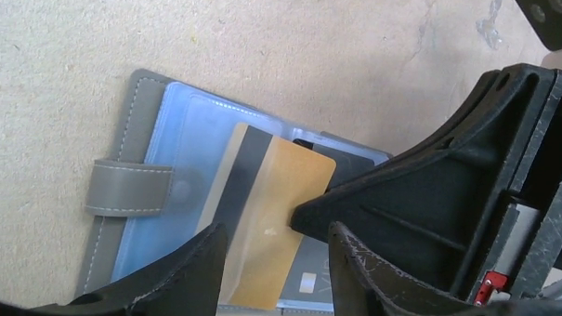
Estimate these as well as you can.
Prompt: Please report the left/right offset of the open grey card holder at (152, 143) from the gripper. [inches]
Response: Around 2.1 in to the left.

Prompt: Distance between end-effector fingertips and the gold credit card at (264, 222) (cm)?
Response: My estimate: 3.1 cm.

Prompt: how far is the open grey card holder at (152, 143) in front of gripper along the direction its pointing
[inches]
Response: That'd be 1.3 in.

